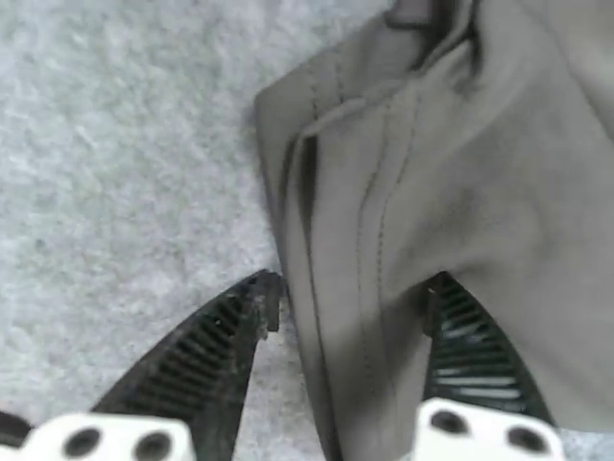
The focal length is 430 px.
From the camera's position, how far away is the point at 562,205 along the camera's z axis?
0.106 meters

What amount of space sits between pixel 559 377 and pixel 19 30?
16.0 cm

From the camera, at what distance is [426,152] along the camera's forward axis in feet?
0.325

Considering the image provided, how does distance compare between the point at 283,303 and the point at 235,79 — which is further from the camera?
the point at 283,303

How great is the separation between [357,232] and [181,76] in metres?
0.053

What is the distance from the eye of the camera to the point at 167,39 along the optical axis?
0.089 m

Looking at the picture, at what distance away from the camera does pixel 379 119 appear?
0.312 feet

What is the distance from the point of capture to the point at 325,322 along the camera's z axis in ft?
0.376

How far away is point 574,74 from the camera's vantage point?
0.310 feet

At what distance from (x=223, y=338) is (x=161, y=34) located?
2.61 inches

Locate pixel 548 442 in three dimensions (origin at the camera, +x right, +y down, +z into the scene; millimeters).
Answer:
(40, 35, 71)

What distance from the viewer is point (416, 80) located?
93 mm

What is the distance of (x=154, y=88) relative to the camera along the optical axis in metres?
0.093

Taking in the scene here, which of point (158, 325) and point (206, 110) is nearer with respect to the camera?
point (206, 110)

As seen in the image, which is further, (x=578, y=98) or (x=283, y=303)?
(x=283, y=303)

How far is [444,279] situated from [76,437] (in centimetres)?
8.6

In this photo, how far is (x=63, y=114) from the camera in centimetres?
9.5

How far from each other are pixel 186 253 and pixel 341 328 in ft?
0.147

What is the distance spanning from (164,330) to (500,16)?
110 mm

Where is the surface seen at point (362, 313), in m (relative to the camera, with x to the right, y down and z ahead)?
(0.016, 0.023, 0.114)

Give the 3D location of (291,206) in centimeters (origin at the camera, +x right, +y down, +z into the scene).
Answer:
(-0.3, -0.4, 10.2)
